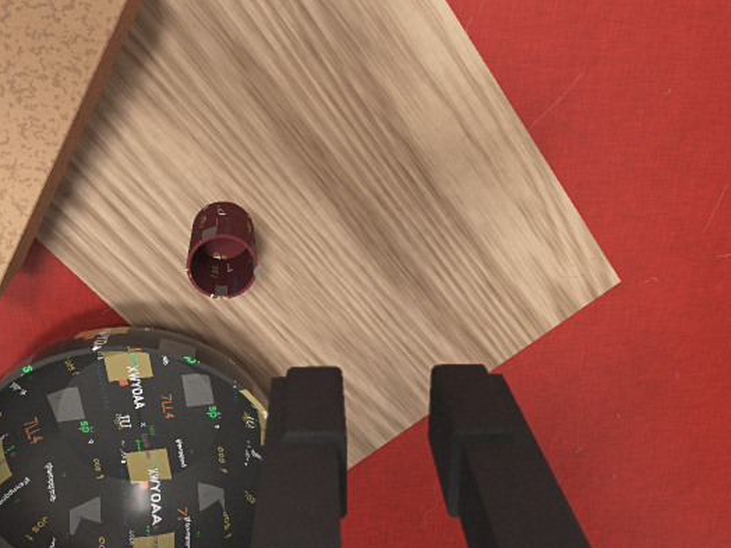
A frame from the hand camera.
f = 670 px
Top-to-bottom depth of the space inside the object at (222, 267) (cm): 4.7
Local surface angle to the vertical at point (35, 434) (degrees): 52
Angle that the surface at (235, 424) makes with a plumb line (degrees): 53
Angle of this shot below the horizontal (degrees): 63
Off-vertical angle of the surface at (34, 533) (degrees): 22
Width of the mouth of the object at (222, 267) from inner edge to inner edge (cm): 3.2
